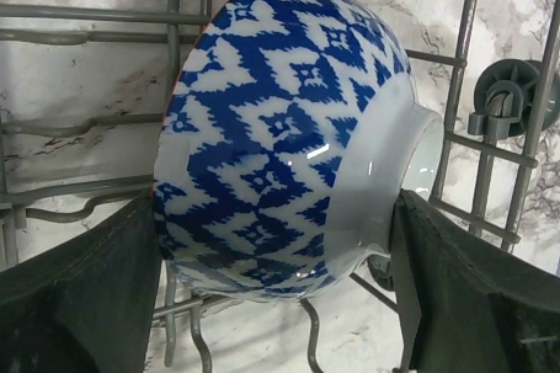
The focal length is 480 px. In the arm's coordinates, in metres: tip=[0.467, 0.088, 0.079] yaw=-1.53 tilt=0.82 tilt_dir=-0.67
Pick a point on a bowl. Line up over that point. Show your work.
Bowl: at (296, 123)
Spot straight below the gripper: (285, 202)
Offset right in the picture ~ -0.014 m (measured in the arm's xy plane; from this camera angle, the point appears right of the landing spot)
Offset up in the picture ~ 0.033 m
Picture right, in the arm's axes = (cos(yaw), sin(yaw)) = (cos(-1.53), sin(-1.53)) = (0.041, -0.999)
Picture up, in the arm's axes = (-sin(yaw), cos(yaw)) = (0.999, 0.041)
Move = offset right * picture right + offset up * picture up = -0.014 * (0.041, -0.999) + 0.033 * (0.999, 0.041) = (0.032, 0.015) m
Goal = tip + move = (0.467, 0.088) + (0.032, 0.015) = (0.499, 0.103) m
Distance to move = sqrt(0.032**2 + 0.015**2) = 0.035 m
Lined up to begin with (within 0.02 m)? 0.035 >= 0.02, so no
